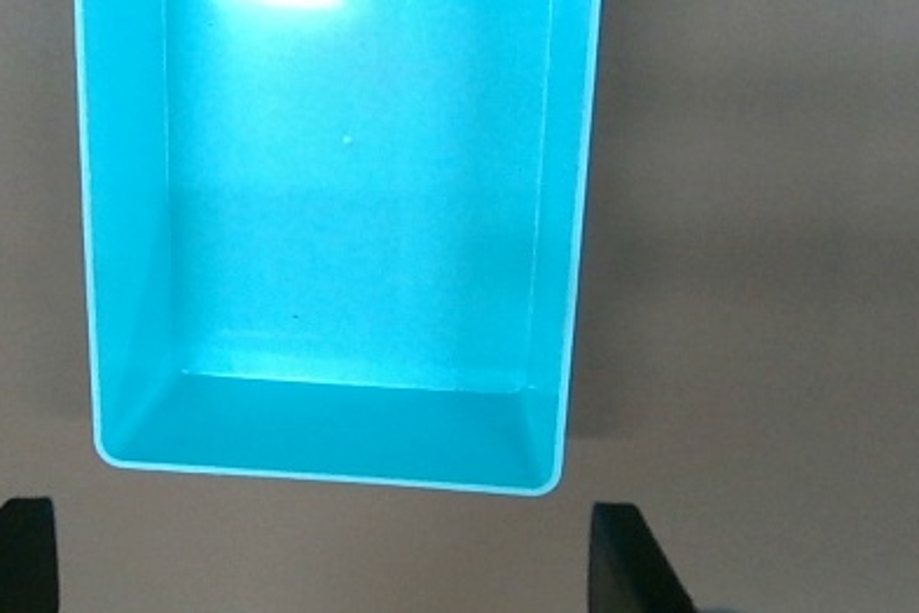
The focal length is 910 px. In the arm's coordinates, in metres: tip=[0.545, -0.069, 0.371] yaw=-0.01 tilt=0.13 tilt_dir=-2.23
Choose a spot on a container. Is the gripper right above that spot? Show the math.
Container: at (337, 15)
Spot straight below the gripper: (410, 197)
Error right in the image: about -0.039 m
Error up in the image: about 0.106 m
Image right, in the arm's axes = (cos(yaw), sin(yaw)) = (cos(-0.01), sin(-0.01)) = (1.000, -0.010)
Image up, in the arm's axes = (-sin(yaw), cos(yaw)) = (0.010, 1.000)
Move = error right * image right + error up * image up = -0.039 * (1.000, -0.010) + 0.106 * (0.010, 1.000) = (-0.038, 0.106) m
Target = tip + move = (0.545, -0.069) + (-0.038, 0.106) = (0.507, 0.037) m
Distance to move = sqrt((-0.038)^2 + 0.106^2) = 0.113 m
Lined up (within 0.02 m)? 0.113 >= 0.02, so no
